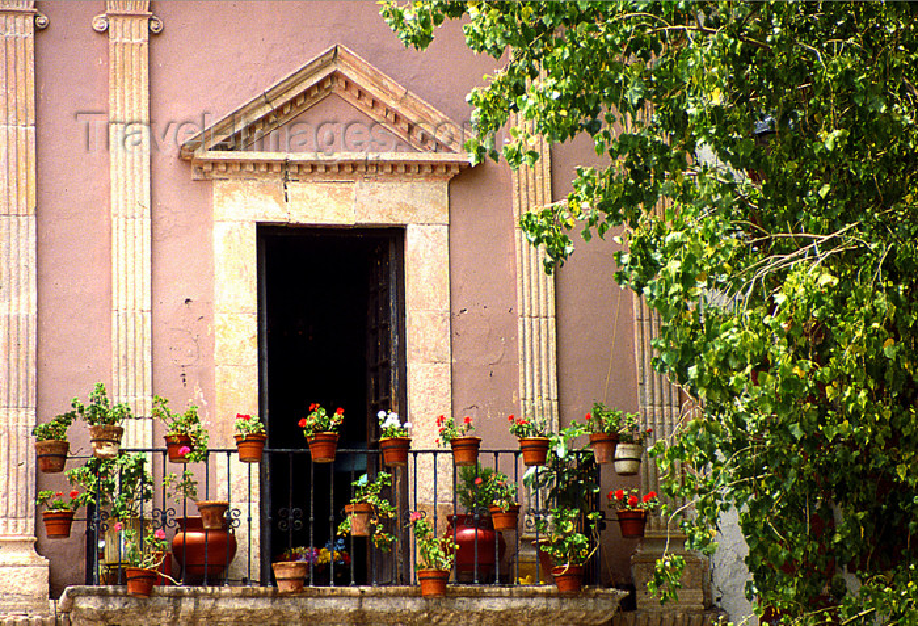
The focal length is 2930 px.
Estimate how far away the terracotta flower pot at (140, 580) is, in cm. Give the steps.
Edges: (126, 577), (156, 577)
Actual size ~ 17.0 cm
Apparent size = 156 - 126 = 30 px
Depth = focal length * actual size / apparent size = 2930 * 17.0 / 30 = 1660.3 cm
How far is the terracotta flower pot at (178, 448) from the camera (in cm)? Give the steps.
Edges: (178, 434), (178, 463)
Actual size ~ 17.1 cm
Apparent size = 463 - 434 = 29 px
Depth = focal length * actual size / apparent size = 2930 * 17.1 / 29 = 1727.7 cm
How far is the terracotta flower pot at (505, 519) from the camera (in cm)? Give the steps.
Edges: (488, 507), (520, 507)
Actual size ~ 19.2 cm
Apparent size = 520 - 488 = 32 px
Depth = focal length * actual size / apparent size = 2930 * 19.2 / 32 = 1758.0 cm
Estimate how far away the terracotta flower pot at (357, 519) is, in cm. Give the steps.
Edges: (359, 502), (359, 537)
Actual size ~ 20.6 cm
Apparent size = 537 - 502 = 35 px
Depth = focal length * actual size / apparent size = 2930 * 20.6 / 35 = 1724.5 cm
